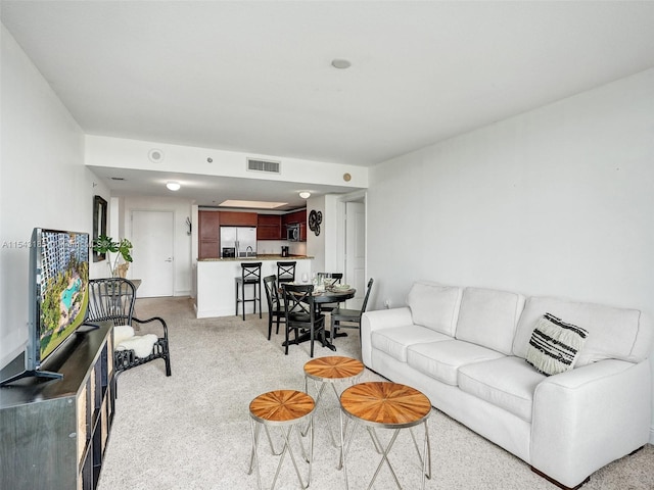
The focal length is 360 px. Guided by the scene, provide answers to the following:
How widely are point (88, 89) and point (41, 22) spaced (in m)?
0.91

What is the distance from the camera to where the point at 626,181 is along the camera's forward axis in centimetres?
253

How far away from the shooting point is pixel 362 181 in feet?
18.5

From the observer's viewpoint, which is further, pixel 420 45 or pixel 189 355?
pixel 189 355

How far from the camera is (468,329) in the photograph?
3.27 meters

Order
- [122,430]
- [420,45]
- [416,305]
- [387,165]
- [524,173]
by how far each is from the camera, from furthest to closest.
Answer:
[387,165] > [416,305] > [524,173] > [122,430] > [420,45]

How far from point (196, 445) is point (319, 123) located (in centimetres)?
290

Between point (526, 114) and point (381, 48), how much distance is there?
1779 mm

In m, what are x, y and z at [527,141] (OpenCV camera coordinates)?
(1.78, -0.92, 3.20)

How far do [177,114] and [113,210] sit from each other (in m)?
4.11

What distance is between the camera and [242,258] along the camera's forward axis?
6.57m

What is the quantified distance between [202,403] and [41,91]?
261 cm

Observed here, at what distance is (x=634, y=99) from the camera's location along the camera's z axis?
250 cm

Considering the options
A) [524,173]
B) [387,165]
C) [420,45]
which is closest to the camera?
[420,45]

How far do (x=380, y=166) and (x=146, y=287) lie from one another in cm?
610

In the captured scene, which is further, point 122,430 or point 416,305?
point 416,305

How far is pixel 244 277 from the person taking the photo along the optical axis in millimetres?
6312

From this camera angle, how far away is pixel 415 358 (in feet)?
9.86

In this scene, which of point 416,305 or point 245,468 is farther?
point 416,305

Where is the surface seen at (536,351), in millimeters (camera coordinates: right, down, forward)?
(1446, 735, 2480)

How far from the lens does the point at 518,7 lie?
1.78m

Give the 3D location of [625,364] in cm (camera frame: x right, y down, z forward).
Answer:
(184, 74, 222)

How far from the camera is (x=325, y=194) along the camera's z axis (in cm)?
667
